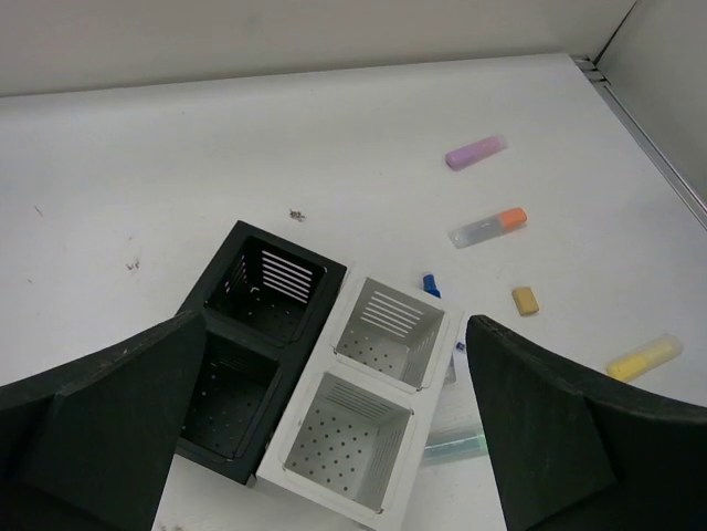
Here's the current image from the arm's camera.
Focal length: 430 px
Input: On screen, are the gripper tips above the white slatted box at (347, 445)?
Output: yes
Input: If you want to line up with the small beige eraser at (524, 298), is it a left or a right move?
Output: right
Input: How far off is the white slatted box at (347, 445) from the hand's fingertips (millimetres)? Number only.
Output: 295
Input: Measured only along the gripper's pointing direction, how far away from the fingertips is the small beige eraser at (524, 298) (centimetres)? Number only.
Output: 23.3
